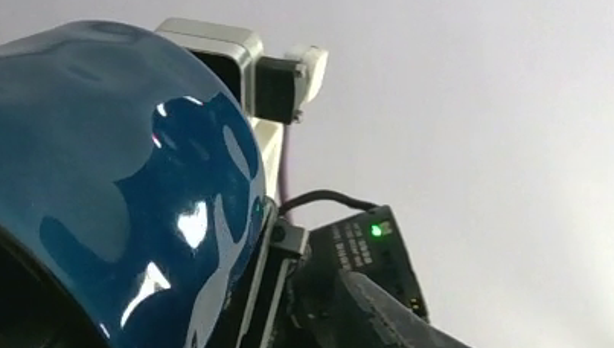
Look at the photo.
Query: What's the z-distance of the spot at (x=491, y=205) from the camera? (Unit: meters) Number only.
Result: 0.813
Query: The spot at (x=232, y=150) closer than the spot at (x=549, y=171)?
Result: yes
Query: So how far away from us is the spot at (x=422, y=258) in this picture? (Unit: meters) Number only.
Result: 0.820
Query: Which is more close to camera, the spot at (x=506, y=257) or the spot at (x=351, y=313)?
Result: spot at (x=351, y=313)
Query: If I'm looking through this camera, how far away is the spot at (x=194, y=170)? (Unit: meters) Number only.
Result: 0.127
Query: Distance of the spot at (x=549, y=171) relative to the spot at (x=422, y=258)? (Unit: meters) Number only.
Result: 0.179
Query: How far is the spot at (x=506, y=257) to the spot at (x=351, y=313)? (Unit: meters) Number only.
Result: 0.762
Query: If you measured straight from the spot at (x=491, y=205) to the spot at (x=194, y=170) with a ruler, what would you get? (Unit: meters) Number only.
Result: 0.728
